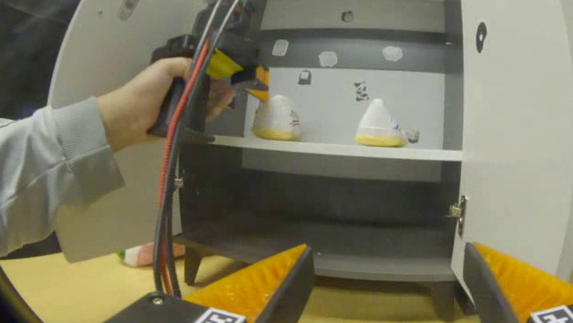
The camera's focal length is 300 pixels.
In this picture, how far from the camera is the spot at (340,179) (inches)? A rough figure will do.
26
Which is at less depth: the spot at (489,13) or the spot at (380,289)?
spot at (489,13)
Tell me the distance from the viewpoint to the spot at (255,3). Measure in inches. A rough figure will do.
26
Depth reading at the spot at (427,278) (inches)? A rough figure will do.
14
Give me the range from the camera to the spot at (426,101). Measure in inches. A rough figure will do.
23
